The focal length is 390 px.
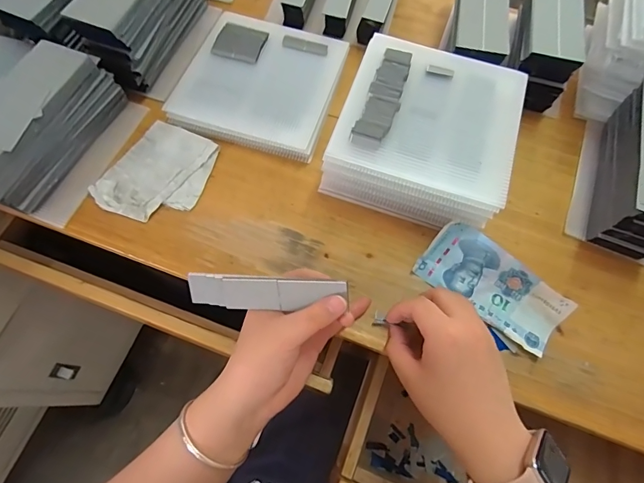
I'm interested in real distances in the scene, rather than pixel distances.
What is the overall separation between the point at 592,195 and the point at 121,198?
486 mm

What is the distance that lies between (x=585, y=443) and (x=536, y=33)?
0.47 m

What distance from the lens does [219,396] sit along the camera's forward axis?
29.0 centimetres

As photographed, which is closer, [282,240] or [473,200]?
[473,200]

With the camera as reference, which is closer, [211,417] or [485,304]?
[211,417]

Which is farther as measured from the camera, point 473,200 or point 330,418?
point 330,418

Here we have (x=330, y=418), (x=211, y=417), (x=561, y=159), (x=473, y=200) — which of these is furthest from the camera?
(x=330, y=418)

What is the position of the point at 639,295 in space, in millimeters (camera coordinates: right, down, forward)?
(310, 53, 378)

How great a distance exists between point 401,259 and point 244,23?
0.33 meters

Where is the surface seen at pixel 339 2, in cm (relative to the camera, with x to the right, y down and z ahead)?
(2.1, -28.7, 46.2)

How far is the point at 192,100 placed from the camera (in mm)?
415

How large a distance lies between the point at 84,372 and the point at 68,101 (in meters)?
0.66

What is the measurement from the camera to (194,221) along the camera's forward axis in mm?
389

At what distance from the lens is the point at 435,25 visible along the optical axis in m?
0.51

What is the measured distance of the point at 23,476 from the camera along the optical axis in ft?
3.09

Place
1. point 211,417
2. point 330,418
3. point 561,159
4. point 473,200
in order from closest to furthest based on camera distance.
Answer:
point 211,417 → point 473,200 → point 561,159 → point 330,418

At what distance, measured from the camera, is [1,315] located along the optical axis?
0.57 metres

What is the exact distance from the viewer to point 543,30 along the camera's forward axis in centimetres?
39.2

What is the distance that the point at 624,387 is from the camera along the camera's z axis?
34.2 centimetres

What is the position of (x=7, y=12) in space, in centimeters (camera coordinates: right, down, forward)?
(-32.4, -23.7, 40.8)

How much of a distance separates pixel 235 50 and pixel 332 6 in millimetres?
128

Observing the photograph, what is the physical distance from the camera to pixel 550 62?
15.33 inches

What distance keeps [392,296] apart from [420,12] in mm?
397
